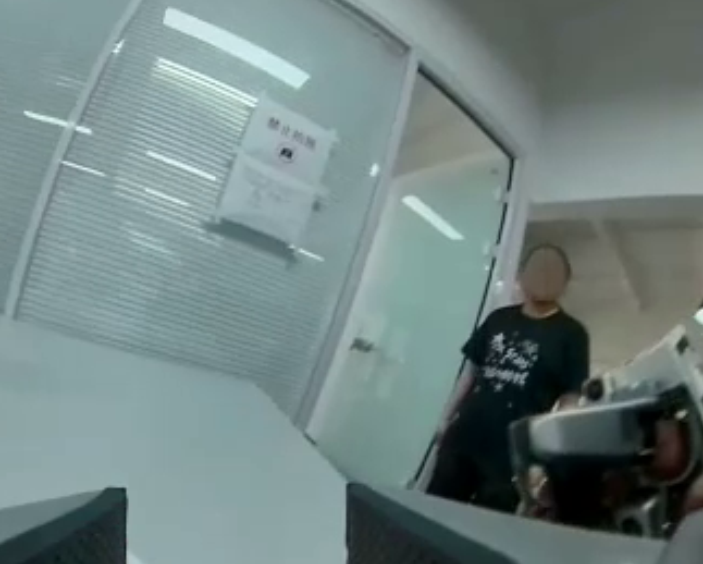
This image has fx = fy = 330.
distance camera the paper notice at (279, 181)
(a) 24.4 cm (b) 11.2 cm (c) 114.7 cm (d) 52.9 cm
(c)
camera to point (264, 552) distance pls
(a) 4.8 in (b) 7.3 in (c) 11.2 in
(c)
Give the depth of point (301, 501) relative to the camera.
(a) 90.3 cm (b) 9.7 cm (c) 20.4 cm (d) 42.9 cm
(d)
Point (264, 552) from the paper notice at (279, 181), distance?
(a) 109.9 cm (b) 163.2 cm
(a)
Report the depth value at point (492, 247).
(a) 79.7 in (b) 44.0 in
(a)
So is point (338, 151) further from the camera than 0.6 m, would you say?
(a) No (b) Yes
(b)
